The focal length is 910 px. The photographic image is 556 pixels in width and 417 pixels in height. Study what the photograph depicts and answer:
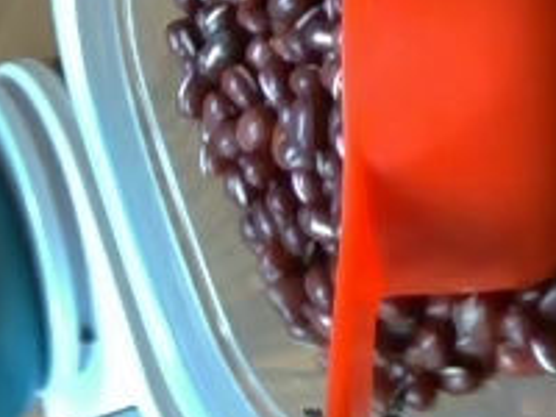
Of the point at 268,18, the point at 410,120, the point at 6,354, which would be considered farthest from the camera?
the point at 6,354

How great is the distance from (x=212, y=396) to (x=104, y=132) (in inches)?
1.92

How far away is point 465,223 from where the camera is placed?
10.1cm

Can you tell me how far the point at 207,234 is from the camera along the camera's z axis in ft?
0.52

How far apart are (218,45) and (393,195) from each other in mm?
58

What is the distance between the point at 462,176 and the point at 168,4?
81 mm

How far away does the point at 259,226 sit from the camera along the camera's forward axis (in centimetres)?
14.6

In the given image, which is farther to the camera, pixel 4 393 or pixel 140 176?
pixel 4 393

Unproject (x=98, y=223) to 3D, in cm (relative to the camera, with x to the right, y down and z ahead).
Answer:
(-6.6, 0.5, 35.1)

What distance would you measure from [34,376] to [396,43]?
1.006 ft

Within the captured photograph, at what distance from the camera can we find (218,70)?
14.8cm

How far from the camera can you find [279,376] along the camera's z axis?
0.15 meters

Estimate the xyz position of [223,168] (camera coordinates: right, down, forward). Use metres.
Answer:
(-0.008, -0.007, 0.150)

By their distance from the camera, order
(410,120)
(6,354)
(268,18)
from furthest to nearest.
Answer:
(6,354)
(268,18)
(410,120)

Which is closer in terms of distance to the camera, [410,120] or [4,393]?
[410,120]

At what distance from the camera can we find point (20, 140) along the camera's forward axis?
14.06 inches

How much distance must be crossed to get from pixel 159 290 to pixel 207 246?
0.01 metres

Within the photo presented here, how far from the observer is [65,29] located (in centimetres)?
15.9

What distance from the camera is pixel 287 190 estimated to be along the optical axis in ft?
0.46

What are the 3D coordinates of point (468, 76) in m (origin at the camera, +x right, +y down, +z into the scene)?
(0.021, -0.014, 0.095)

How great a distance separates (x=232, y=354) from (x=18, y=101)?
0.800 feet

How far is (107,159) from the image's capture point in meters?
0.16
